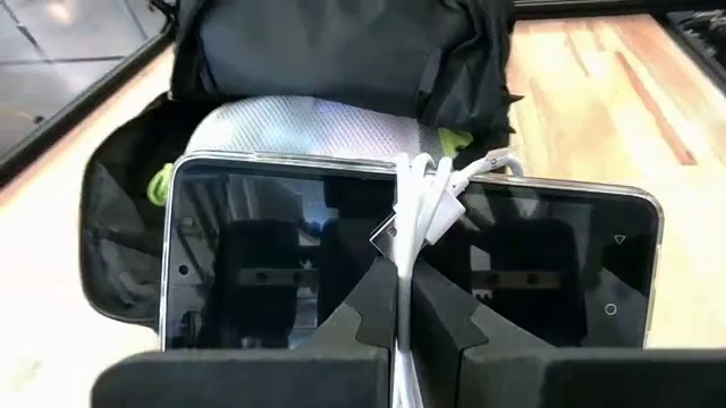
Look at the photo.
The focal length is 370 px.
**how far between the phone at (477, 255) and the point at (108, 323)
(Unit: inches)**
The phone at (477, 255) and the point at (108, 323) sit about 10.5 inches from each other.

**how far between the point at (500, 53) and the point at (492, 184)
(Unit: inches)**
The point at (500, 53) and the point at (492, 184) sit about 6.4 inches from each other.

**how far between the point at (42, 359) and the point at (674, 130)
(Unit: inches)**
The point at (42, 359) and the point at (674, 130) sit about 21.0 inches from each other.

